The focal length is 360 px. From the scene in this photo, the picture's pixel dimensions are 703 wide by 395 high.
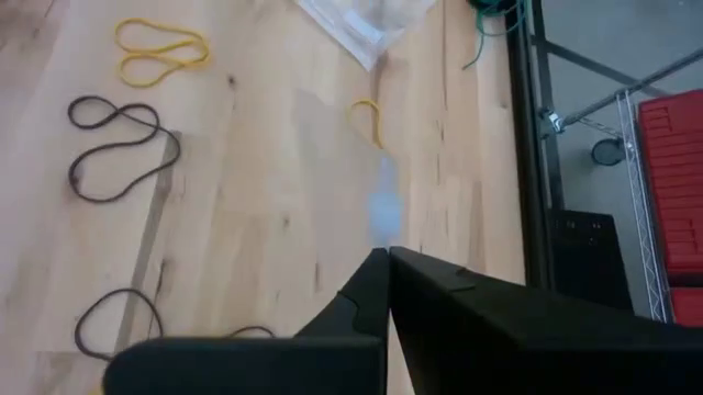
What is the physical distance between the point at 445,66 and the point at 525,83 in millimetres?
104

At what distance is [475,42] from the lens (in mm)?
443

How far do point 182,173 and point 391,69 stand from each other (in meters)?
0.236

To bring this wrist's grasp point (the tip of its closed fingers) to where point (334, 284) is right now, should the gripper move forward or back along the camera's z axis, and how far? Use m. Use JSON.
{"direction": "forward", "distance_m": 0.189}

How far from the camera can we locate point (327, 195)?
0.317m

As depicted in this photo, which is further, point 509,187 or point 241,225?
point 509,187

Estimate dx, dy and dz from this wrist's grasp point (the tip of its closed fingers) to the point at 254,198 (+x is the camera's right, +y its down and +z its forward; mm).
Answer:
(-92, -19, 183)

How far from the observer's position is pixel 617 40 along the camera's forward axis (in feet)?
6.593

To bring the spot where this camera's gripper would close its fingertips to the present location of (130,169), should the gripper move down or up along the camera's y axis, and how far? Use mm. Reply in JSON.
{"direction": "up", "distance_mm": 41}

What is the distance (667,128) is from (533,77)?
97.0 centimetres

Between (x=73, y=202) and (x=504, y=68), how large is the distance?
47.1cm

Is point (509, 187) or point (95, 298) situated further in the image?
point (509, 187)

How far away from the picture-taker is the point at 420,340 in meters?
0.062

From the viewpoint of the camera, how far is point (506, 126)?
42.5cm

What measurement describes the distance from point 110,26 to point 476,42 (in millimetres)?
389

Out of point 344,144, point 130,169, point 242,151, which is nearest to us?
point 130,169

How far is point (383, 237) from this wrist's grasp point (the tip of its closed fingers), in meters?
0.219

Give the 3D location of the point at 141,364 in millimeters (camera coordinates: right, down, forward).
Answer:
(-22, 17, 36)

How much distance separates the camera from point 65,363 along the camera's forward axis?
222 millimetres

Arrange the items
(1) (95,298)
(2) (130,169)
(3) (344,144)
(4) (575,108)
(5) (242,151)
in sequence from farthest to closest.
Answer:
1. (4) (575,108)
2. (3) (344,144)
3. (5) (242,151)
4. (2) (130,169)
5. (1) (95,298)

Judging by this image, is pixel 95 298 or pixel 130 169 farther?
pixel 130 169

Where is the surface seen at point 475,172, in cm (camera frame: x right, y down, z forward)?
(13.3, -2.8, 38.7)

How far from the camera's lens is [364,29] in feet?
1.248

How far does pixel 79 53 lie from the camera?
272 millimetres

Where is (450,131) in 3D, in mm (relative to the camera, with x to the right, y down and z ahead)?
(107, -74, 390)

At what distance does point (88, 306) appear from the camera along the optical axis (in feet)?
0.766

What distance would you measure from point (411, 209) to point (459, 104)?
147 mm
